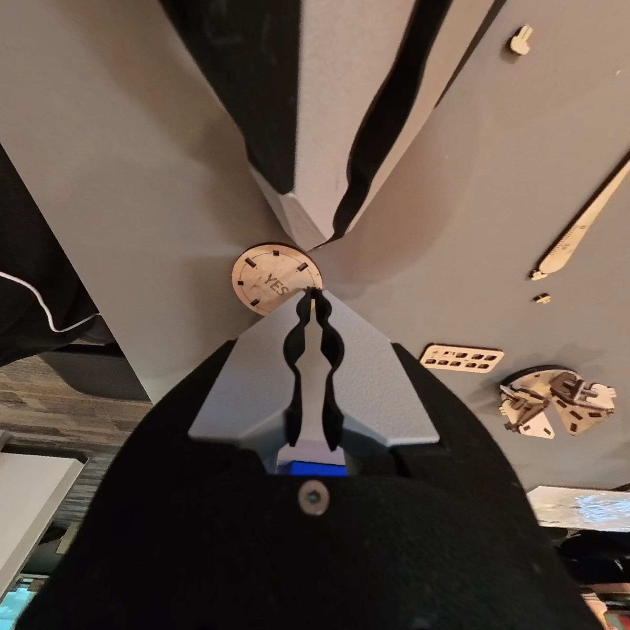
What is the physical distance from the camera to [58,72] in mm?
98

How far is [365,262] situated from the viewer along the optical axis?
145mm

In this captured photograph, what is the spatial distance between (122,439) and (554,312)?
2772 mm

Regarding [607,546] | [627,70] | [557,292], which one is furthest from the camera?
[607,546]

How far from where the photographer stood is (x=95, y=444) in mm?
2254

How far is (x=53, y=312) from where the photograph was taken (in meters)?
0.203

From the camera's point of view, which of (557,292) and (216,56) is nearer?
(216,56)

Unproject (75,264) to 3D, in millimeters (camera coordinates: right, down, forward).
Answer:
(-141, -29, 155)

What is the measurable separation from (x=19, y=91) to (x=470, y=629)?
199mm

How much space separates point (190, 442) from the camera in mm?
63

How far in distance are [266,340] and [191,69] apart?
0.102m

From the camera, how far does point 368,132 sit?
76mm

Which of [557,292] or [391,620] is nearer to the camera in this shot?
[391,620]

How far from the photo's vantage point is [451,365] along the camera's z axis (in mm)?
196

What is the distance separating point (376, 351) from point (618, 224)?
13.8cm

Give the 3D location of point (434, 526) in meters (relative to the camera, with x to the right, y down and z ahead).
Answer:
(0.021, 0.037, 0.046)

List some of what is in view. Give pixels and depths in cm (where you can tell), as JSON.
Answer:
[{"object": "shiny sheet", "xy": [579, 508], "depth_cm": 41.2}, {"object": "round wooden disc", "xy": [269, 276], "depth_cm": 15.2}, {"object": "partly built wooden assembly", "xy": [556, 402]}]

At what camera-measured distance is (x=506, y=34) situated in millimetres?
86
